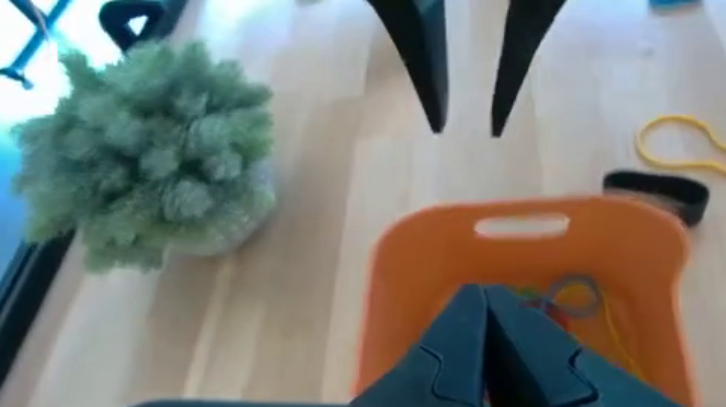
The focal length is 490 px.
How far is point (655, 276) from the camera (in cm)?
23.4
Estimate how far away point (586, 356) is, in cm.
7.1
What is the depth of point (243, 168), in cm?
29.0
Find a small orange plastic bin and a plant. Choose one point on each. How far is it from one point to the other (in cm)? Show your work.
Small orange plastic bin: pixel (619, 240), depth ~ 23.6 cm
Plant: pixel (145, 148), depth ~ 25.8 cm
Offset in the image plane ~ 24.7 cm
Depth offset = 25.8 - 23.6 = 2.2 cm
Straight-line distance = sqrt(offset in the image plane**2 + depth offset**2) = sqrt(24.7**2 + 2.2**2) = 24.8 cm
